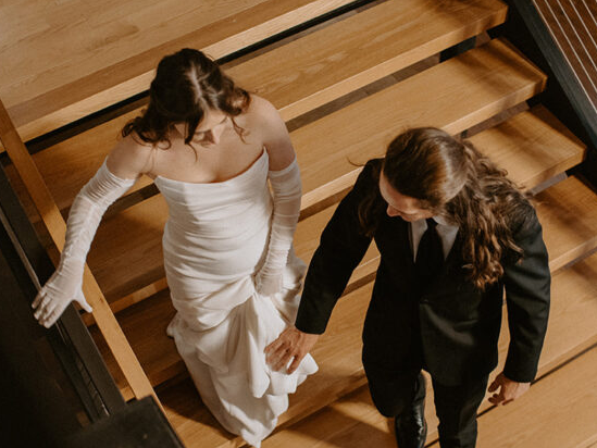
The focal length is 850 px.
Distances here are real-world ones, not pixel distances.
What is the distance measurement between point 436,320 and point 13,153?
45.2 inches

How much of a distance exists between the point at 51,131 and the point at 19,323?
8.36ft

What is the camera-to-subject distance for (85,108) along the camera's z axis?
9.26 feet

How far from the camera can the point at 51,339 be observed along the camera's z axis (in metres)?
1.91

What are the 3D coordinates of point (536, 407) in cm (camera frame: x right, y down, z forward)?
(86, 66, 301)

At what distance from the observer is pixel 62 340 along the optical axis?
1991mm

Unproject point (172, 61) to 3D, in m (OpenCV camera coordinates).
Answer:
(-0.29, -0.37, 1.96)

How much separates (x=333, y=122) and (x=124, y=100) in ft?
2.43

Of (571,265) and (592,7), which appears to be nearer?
(571,265)

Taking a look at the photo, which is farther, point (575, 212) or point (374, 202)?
point (575, 212)

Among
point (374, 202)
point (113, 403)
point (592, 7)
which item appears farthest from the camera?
point (592, 7)

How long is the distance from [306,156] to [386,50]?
0.50m

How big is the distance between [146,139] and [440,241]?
2.44 ft

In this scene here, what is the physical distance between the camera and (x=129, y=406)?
1.93 ft

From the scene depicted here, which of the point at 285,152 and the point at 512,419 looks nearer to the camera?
the point at 285,152

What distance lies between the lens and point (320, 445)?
2.82 metres

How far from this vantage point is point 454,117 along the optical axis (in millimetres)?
3040

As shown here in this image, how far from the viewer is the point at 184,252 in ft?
7.63

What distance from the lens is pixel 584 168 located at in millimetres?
3255

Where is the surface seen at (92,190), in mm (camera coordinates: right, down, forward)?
(-508, -82, 2137)

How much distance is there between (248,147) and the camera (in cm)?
215

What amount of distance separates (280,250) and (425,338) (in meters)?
0.48

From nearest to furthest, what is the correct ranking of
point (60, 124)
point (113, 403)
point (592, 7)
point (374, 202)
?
point (113, 403)
point (374, 202)
point (60, 124)
point (592, 7)
